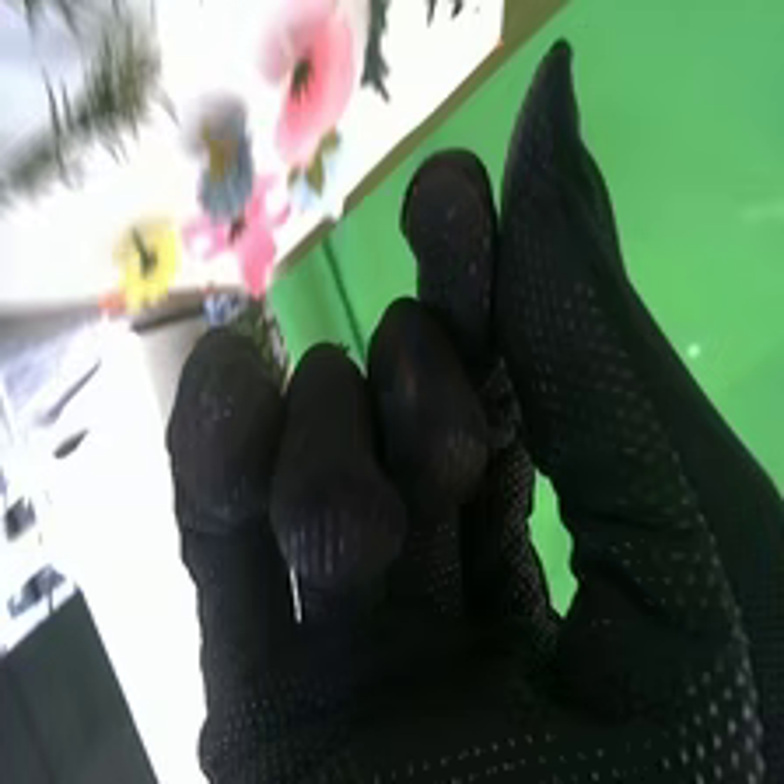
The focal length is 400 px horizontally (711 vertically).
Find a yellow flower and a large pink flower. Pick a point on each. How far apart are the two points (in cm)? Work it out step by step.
Yellow flower: pixel (148, 257), depth ≈ 24.9 cm
Large pink flower: pixel (309, 50), depth ≈ 20.1 cm
Offset in the image plane ≈ 12.3 cm
Depth offset = 24.9 − 20.1 = 4.8 cm
Distance = √(offset in the image plane² + depth offset²) = √(12.3² + 4.8²) = 13.2 cm
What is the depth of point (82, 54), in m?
0.133
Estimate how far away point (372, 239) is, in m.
1.310
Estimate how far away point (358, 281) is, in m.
1.339
